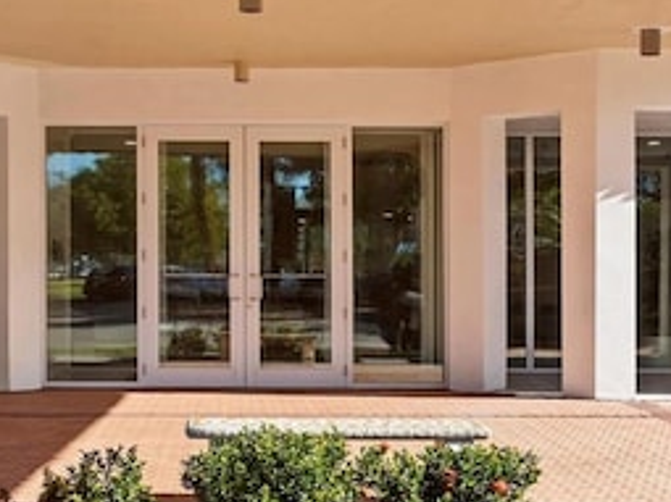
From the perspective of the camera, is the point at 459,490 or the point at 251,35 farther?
the point at 251,35

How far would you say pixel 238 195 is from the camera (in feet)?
47.0

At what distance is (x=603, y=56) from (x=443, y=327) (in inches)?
140

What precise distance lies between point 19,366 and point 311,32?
5025mm

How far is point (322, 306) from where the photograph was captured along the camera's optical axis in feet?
47.5

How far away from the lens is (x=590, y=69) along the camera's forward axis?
13155mm

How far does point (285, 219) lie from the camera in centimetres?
1442

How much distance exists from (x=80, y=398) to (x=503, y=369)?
184 inches

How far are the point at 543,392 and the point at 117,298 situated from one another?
15.9 ft

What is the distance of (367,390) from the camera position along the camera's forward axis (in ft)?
46.5

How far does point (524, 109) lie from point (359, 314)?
2.98 m

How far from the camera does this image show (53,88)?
556 inches

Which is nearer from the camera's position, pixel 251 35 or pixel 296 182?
pixel 251 35

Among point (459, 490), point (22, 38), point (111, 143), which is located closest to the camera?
point (459, 490)

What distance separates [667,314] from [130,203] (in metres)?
6.97

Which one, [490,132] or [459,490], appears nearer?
[459,490]

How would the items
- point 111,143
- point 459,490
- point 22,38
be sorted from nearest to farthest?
1. point 459,490
2. point 22,38
3. point 111,143

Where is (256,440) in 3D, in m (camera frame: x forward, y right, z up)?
(6.44, -0.40, -0.97)

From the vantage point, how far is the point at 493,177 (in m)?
14.1

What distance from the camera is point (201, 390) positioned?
46.0 feet

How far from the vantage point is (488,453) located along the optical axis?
21.3 ft

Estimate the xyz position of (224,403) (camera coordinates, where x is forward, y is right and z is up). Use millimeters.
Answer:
(12863, -1132, -1557)

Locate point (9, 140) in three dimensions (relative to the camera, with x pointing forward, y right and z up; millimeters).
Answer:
(13786, -3607, 1221)
